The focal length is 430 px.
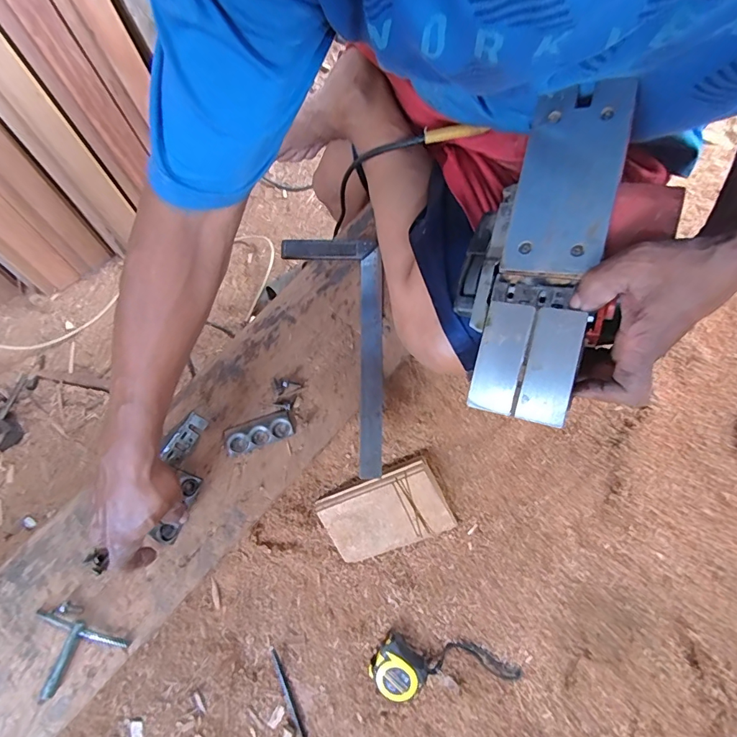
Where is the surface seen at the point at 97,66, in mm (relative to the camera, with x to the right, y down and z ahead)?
(-598, -667, 960)

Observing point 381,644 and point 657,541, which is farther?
point 381,644

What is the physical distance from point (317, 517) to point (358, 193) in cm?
53.0

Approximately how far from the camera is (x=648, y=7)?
0.756 feet

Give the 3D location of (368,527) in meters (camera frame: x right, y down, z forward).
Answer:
(0.000, 0.211, 0.578)

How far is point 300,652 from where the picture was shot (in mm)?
621

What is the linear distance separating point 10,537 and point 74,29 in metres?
1.147

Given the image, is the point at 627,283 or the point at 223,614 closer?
the point at 627,283

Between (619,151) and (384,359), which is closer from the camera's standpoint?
(619,151)

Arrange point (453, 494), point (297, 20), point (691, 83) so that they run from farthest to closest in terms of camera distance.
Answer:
point (453, 494)
point (691, 83)
point (297, 20)

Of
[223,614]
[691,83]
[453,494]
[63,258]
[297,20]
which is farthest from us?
[63,258]

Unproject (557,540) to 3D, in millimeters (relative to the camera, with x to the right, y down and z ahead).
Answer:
(234, 214, 538)

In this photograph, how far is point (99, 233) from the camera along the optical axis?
1174 millimetres

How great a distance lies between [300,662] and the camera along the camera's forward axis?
62.0 cm

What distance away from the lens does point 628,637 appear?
0.519 meters

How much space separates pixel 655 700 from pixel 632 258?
20.29 inches

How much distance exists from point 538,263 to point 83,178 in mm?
1191

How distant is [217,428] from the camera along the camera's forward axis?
0.515 meters

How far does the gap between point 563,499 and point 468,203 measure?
1.215ft

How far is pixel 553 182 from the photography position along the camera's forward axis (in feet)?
1.183

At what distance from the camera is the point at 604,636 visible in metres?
0.534

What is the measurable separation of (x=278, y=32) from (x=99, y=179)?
1130mm

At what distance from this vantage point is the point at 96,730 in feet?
2.089
